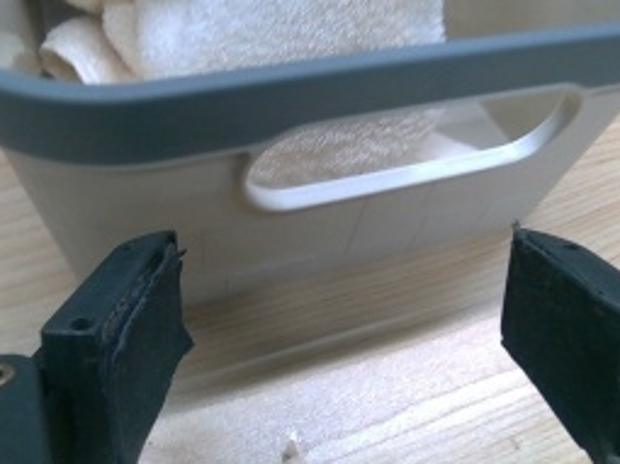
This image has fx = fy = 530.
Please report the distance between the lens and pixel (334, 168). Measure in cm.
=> Approximately 14 cm.
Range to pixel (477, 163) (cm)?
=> Approximately 14 cm.
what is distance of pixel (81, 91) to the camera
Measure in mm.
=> Approximately 83 mm.
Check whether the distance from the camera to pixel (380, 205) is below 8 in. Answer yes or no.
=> Yes.
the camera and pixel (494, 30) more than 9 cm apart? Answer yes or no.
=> Yes.
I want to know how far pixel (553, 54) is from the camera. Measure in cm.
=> Approximately 11 cm.
